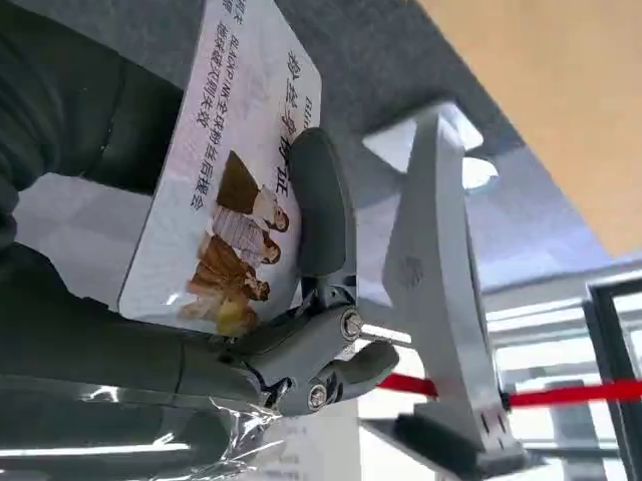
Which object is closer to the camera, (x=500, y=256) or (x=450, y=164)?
(x=450, y=164)

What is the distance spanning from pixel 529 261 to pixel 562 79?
2.697 metres

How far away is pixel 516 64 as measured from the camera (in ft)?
0.735

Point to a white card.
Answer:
(229,170)

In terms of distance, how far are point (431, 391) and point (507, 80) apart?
1.018 m

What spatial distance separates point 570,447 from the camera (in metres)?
3.095

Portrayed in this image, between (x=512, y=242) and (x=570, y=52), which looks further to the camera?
(x=512, y=242)

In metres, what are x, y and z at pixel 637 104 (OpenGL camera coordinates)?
(0.188, 0.081, -0.256)

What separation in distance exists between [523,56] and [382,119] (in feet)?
3.880

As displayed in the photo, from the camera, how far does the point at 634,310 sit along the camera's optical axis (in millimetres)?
3024

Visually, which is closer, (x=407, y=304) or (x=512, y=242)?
(x=407, y=304)

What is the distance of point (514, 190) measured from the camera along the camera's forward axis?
6.074 feet

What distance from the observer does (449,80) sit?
120.8 centimetres

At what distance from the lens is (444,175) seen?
1320 mm

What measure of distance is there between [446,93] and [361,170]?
1.547ft

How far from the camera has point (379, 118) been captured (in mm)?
1362

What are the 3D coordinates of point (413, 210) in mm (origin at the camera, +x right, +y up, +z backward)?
(274, 87, -1284)

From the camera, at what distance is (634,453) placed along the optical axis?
2724 mm
